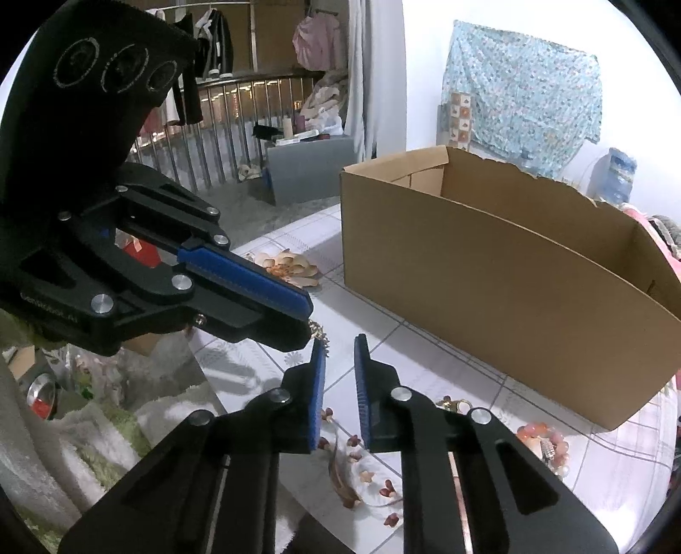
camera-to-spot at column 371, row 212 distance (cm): 19.4
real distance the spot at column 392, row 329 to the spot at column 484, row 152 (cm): 218.9
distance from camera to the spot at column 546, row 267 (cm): 11.3
